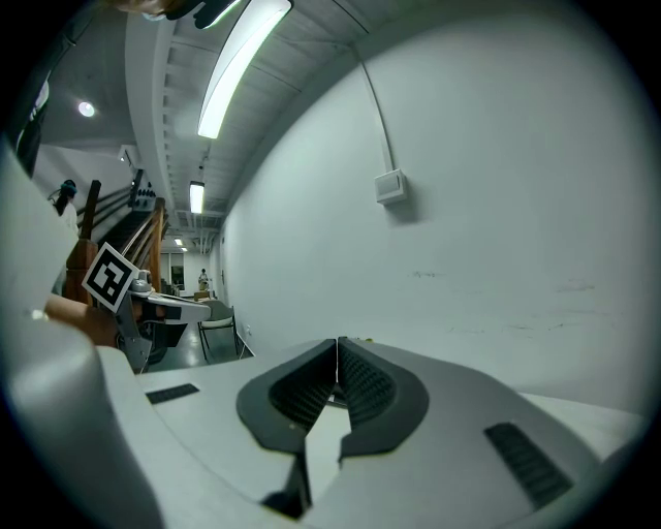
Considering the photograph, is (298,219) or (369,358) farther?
(298,219)

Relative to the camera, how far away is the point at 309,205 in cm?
74.2

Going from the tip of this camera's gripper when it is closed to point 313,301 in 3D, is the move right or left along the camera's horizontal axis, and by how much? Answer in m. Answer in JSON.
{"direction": "left", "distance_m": 0.088}

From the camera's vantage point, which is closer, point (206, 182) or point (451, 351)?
point (451, 351)

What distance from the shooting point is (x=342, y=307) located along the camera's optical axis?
599 millimetres

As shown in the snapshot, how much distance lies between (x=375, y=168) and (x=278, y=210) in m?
0.713

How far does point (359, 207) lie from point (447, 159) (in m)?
0.315

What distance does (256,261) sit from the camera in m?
1.283

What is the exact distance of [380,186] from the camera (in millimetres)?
429

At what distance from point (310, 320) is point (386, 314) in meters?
0.418

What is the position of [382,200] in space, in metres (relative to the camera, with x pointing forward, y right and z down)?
(0.437, 0.146, -0.185)

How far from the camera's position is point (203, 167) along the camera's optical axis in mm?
1572

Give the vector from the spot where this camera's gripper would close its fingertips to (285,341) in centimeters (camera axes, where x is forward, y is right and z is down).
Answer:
(84.2, -31.0, 46.6)

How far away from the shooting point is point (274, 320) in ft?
3.471

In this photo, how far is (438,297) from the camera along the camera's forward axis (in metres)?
0.364

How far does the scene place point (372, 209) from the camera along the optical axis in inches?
19.80

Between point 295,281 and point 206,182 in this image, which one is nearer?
point 295,281

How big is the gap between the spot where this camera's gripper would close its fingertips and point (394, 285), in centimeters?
39.7

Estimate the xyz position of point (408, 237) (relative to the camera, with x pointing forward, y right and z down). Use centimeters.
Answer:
(42.2, 21.6, -7.5)

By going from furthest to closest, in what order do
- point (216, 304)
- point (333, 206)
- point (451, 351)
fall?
point (216, 304) > point (333, 206) > point (451, 351)

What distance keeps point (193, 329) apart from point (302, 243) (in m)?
3.059

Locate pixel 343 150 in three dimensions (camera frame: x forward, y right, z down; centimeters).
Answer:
(58.4, 4.2, -48.2)

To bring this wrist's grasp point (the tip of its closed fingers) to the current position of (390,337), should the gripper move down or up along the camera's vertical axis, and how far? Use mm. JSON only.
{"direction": "down", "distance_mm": 184}

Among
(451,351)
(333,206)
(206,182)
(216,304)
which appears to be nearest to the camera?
(451,351)

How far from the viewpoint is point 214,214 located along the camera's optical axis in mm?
2615

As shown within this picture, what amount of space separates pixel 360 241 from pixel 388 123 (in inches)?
17.74

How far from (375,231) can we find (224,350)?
93.50 inches
